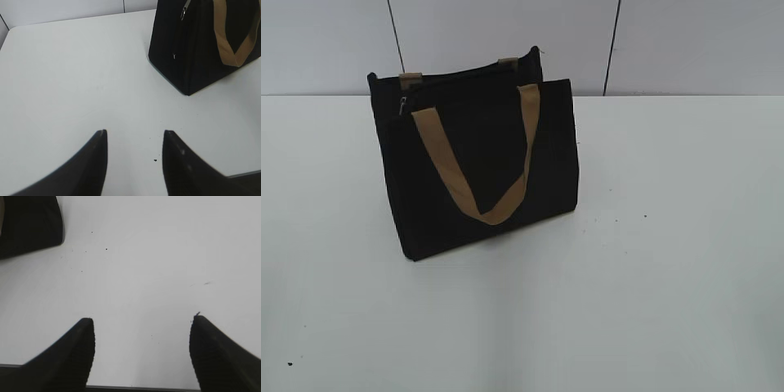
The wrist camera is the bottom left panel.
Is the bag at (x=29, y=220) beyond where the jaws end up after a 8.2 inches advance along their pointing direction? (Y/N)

Y

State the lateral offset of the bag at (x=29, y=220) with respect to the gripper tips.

Left 8.8 inches

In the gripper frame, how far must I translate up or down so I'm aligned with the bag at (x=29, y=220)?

Up 0.5 inches

